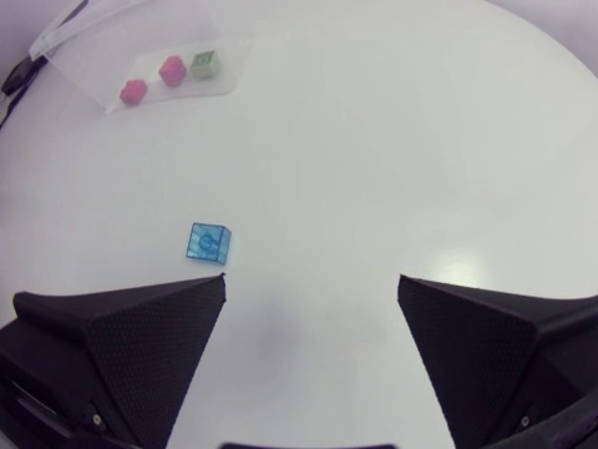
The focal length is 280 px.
The surface at (237, 60) vs the surface at (125, 55): how much deeper into the scene is the first (cm)? Roughly is fine. Approximately 6cm
Determine whether the surface at (309, 438) is positioned farther from the camera than the surface at (212, 308). Yep
Can you tell how far the surface at (254, 94) is from the camera (cm)? Roughly is fine. Approximately 31cm
